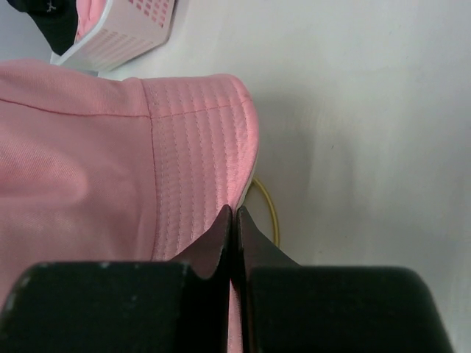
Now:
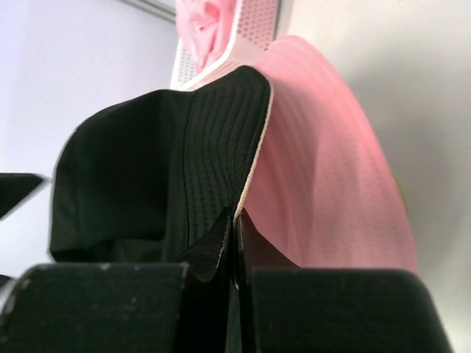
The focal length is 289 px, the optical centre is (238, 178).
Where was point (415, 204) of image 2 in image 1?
[298, 229]
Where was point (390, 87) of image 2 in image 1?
[283, 82]
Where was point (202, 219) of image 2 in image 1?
moved
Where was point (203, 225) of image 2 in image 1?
moved
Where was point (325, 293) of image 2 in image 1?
on the gripper
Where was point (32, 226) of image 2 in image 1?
out of view
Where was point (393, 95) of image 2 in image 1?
[285, 93]
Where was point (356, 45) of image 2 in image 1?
[253, 30]
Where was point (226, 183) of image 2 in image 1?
moved
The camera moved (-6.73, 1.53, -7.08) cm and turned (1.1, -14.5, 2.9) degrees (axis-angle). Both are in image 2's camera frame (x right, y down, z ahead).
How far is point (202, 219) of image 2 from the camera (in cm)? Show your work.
Same point in image 1: it moved, so can't triangulate
Depth ≈ 16.2 cm
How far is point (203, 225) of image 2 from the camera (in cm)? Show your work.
Same point in image 1: it moved, so can't triangulate
Depth ≈ 16.1 cm
